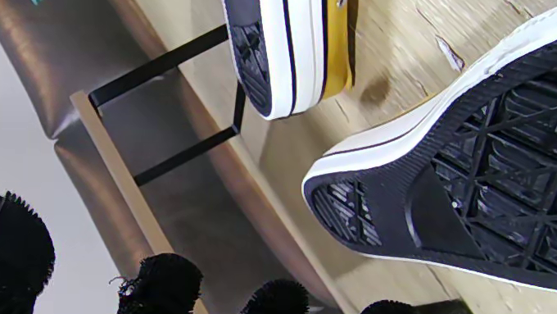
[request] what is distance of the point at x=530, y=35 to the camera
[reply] Roughly 0.143m from the viewpoint.
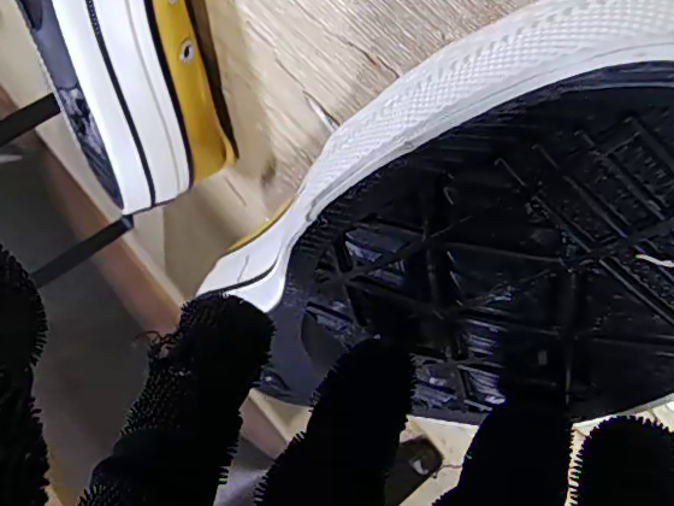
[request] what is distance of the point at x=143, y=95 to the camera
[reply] Roughly 0.241m from the viewpoint.
